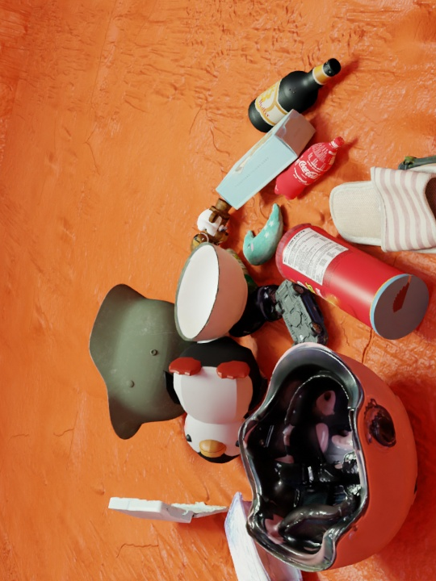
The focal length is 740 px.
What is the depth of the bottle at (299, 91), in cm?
111.1
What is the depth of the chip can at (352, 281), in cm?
94.3
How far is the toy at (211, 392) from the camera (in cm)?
114.3
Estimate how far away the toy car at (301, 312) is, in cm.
104.3
